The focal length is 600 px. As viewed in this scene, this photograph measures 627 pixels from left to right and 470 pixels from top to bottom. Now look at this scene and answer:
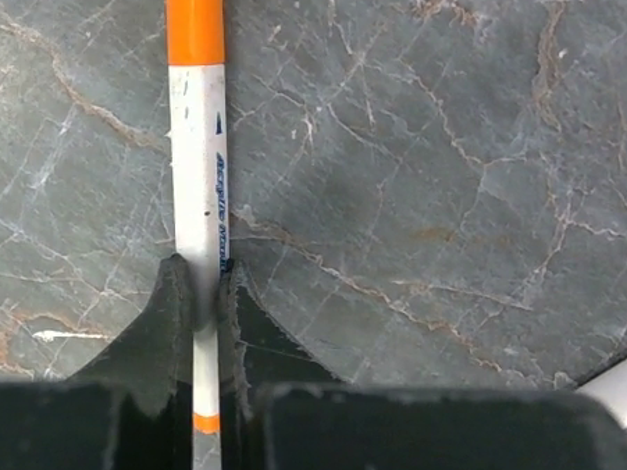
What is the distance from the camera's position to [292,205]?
149mm

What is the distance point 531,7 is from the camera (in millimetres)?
141

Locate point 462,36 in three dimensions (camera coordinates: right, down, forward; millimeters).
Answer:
(33, -45, 142)

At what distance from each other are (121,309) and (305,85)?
7.4 centimetres

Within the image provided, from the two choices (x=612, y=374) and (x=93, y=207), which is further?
(x=612, y=374)

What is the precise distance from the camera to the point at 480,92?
0.146 metres

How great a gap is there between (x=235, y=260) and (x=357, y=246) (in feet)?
0.101

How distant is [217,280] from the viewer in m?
0.126

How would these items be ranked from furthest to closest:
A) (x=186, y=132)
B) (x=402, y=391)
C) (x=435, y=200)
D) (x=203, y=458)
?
1. (x=435, y=200)
2. (x=186, y=132)
3. (x=203, y=458)
4. (x=402, y=391)

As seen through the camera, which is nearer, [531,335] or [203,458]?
[203,458]

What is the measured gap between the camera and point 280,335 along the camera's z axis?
0.316 ft

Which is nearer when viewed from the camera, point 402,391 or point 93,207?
point 402,391

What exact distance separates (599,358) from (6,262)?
0.156m

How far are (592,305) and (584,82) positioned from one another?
5.6 cm

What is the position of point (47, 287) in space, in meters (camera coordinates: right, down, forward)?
(-0.069, 0.014, 0.149)

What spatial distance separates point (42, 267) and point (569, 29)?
0.454 feet

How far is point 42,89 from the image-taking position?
0.439ft

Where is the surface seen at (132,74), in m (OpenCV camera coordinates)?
(-0.043, -0.038, 0.135)

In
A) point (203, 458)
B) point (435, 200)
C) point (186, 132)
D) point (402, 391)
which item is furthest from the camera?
point (435, 200)

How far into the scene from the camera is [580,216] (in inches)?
6.21

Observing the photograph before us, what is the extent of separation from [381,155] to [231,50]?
0.143 ft

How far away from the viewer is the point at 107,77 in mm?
135

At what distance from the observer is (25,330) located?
152 millimetres
